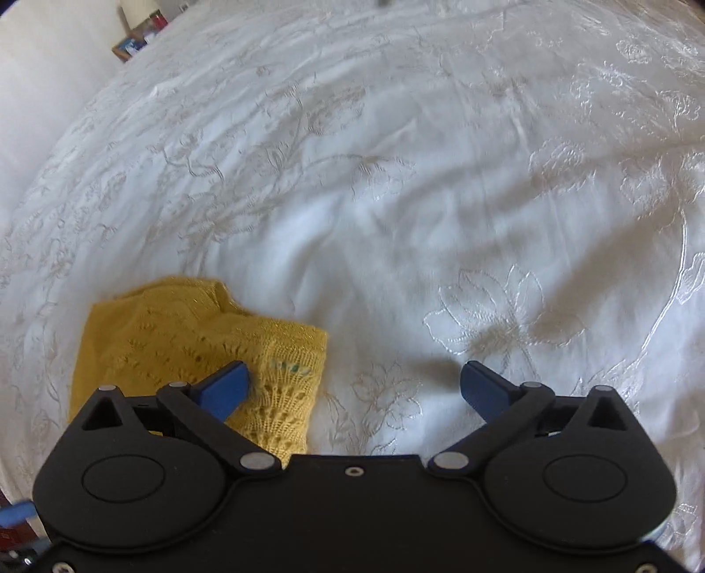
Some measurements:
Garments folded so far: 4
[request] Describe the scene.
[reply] A mustard-yellow knitted item lies on a wide, pale fabric surface stitched with flowers and vines. A black two-fingered gripper reaches in from the bottom of the view. A few small objects sit far off near the top left corner.
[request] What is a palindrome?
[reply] A palindrome is a word or phrase that reads the same forwards and backwards, such as "level".
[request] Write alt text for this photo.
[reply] A black robotic gripper with blue-padded fingertips hovers over a mustard-yellow knit item on a pale, floral-patterned cloth.
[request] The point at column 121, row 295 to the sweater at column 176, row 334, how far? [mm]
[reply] 111 millimeters
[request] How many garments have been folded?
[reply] 4 garments have been folded so far.
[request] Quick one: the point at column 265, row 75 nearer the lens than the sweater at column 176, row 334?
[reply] no
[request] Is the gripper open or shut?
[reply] Open
